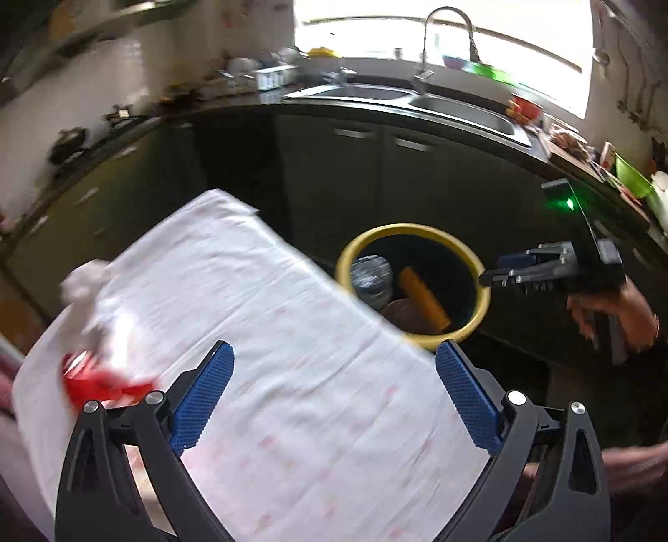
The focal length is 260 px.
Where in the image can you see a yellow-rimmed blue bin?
(480,288)

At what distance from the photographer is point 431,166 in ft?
1.964

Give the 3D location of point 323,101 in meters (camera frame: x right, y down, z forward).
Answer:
(-0.024, -0.530, 0.655)

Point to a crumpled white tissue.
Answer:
[86, 279]

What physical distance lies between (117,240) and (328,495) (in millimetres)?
1596

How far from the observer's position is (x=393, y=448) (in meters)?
0.179

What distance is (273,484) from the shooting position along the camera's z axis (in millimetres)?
159

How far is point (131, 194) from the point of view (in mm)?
1067

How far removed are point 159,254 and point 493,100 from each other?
1226mm

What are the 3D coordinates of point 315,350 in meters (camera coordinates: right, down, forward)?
(-0.016, 0.074, 0.245)

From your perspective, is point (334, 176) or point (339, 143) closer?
point (339, 143)

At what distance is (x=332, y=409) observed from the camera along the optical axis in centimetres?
20.6

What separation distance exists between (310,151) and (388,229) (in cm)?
51.1

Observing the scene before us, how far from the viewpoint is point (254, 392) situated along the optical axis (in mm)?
217

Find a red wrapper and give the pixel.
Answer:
[96, 380]

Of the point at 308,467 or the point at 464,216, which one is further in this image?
the point at 464,216

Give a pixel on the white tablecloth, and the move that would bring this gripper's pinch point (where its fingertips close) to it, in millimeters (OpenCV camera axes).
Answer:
[259,317], offset (-79, 12, 141)

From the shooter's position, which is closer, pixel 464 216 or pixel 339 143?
pixel 464 216

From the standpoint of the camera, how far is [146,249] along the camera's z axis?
0.336 m

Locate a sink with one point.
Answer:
(418, 104)

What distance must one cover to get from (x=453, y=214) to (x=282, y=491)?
72.6cm

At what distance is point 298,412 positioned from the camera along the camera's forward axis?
0.672 ft
